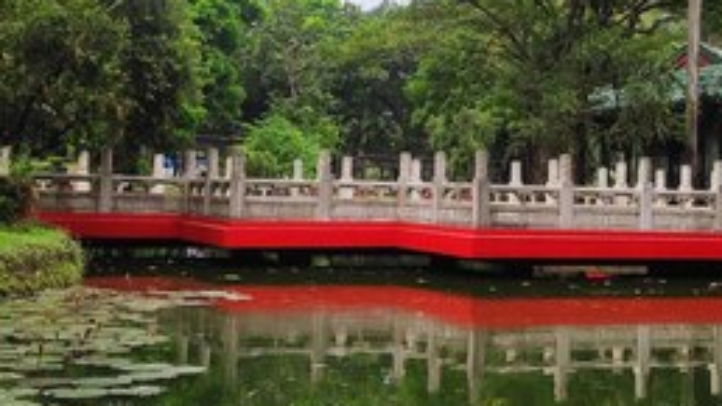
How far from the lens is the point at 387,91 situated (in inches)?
1822

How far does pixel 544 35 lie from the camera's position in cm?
2603

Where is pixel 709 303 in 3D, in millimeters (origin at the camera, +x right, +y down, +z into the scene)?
(5342, 1551, 17943)

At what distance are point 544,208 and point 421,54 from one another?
33.6 ft

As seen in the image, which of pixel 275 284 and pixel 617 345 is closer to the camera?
pixel 617 345

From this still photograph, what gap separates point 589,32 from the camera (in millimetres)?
25213

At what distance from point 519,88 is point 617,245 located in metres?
5.47

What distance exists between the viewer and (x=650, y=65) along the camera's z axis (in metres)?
24.6

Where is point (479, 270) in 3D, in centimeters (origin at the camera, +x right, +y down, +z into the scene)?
(219, 122, 2173)

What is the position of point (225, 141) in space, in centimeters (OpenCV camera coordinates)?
(-448, -207, 4008)

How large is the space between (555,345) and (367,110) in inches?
1349

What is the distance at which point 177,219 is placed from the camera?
2443 centimetres

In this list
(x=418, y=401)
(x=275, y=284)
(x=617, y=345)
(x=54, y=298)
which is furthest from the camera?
(x=275, y=284)

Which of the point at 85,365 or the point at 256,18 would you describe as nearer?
the point at 85,365

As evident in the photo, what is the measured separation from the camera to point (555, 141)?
2547cm

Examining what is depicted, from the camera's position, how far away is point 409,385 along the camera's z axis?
34.0 feet

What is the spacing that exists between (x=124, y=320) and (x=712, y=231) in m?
12.3

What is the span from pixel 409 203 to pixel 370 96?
2460 centimetres

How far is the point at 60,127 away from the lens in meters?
23.7

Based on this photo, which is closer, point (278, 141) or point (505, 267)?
point (505, 267)

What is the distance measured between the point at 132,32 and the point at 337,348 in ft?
39.8

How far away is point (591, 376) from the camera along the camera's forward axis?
1095 centimetres

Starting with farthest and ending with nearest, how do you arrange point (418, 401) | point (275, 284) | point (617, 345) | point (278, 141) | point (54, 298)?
point (278, 141) > point (275, 284) > point (54, 298) > point (617, 345) > point (418, 401)
